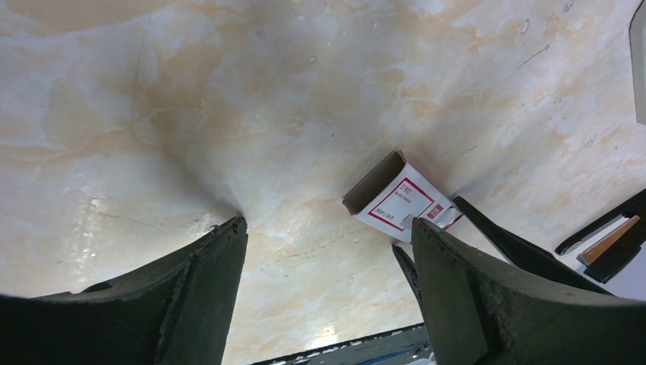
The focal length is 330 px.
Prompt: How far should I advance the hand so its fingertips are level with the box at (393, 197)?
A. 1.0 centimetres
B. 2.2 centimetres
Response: B

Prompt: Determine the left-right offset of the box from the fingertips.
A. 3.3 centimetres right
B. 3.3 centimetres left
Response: A

